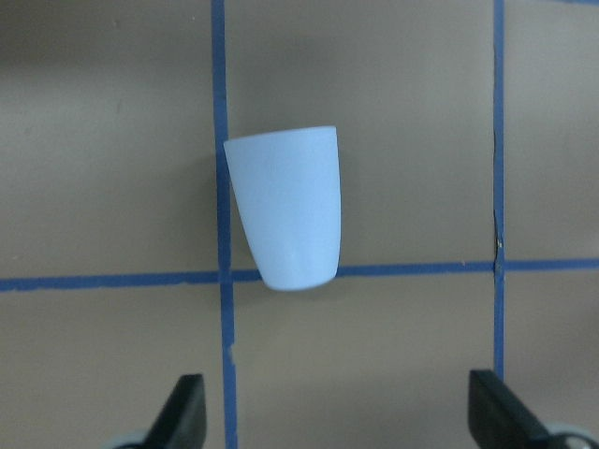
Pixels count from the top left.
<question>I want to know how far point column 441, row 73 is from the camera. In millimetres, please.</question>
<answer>Estimated at 369 millimetres.</answer>
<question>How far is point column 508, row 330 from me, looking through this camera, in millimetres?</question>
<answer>About 391 millimetres from the camera.</answer>
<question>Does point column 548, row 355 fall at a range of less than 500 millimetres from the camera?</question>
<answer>Yep</answer>
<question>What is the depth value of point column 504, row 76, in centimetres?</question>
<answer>I'd say 38.0 centimetres.</answer>
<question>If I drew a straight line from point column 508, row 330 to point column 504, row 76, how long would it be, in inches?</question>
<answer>About 8.9 inches apart.</answer>
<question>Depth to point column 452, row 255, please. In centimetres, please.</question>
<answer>About 37.8 centimetres from the camera.</answer>
